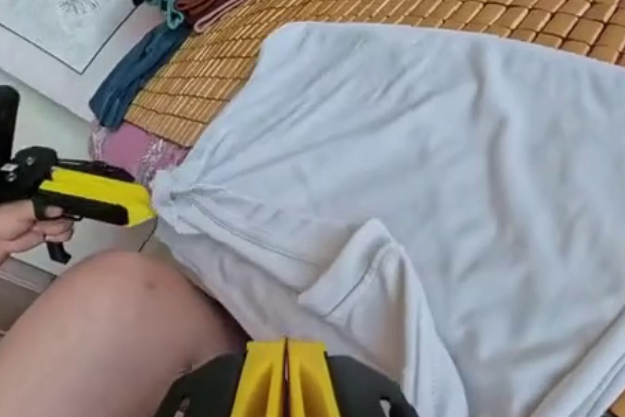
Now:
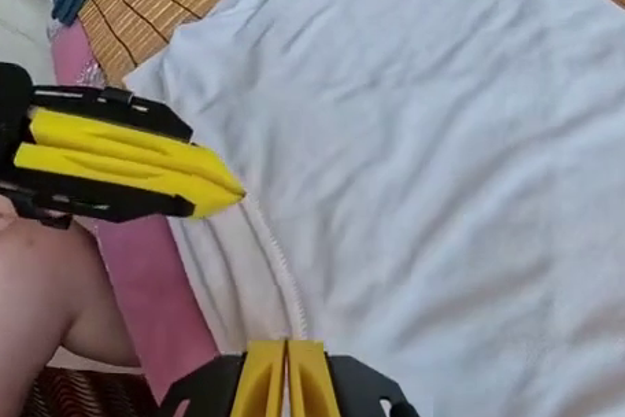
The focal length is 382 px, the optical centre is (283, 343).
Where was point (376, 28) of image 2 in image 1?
[384, 40]
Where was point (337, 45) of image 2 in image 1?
[362, 57]
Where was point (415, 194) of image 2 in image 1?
[447, 109]
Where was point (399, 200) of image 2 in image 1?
[438, 116]
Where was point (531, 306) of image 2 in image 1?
[550, 135]
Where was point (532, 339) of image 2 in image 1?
[561, 151]
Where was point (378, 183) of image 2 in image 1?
[420, 113]
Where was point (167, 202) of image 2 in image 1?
moved
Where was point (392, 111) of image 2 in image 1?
[413, 77]
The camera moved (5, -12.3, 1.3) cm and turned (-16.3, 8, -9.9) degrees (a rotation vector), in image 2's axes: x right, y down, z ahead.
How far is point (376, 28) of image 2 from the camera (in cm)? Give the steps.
In image 1: (384, 40)
Lens distortion: too large to triangulate
Depth by eye ≈ 18.6 cm
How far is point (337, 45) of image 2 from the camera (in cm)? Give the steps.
In image 1: (362, 57)
Lens distortion: too large to triangulate
Depth by eye ≈ 19.5 cm
